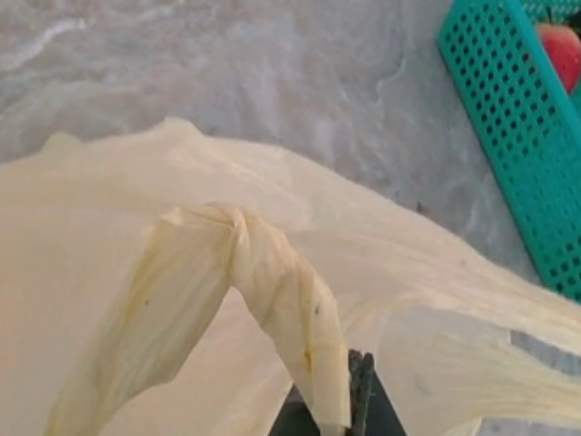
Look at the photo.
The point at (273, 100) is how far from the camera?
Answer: I'd estimate 46.1 centimetres.
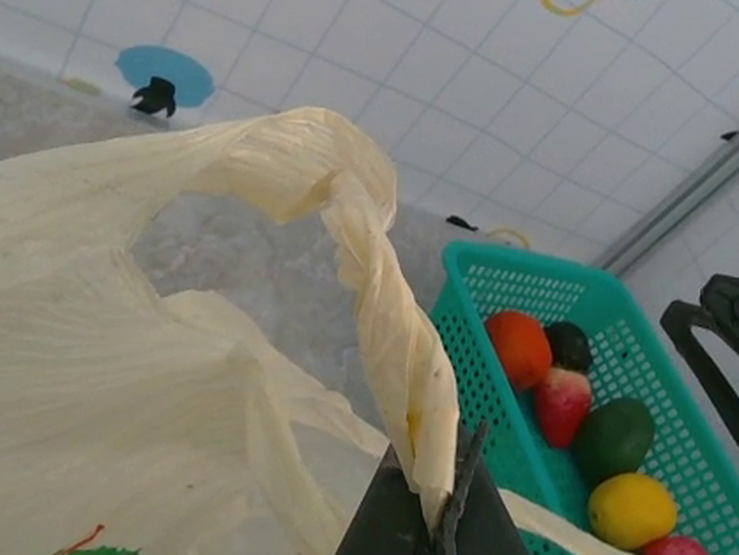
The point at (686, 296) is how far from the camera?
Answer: I'd estimate 86.1 centimetres.
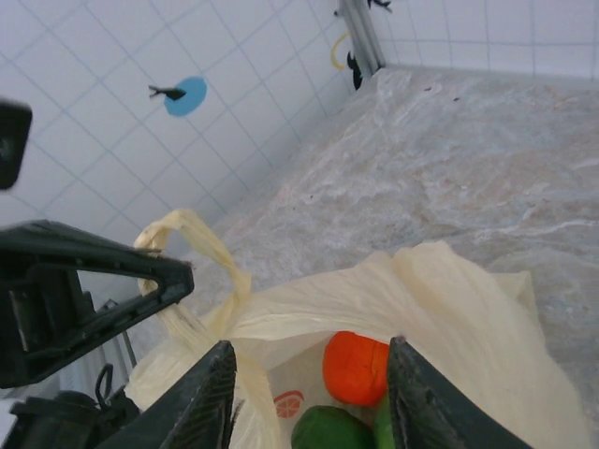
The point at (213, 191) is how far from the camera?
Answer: I'd estimate 72.9 centimetres.
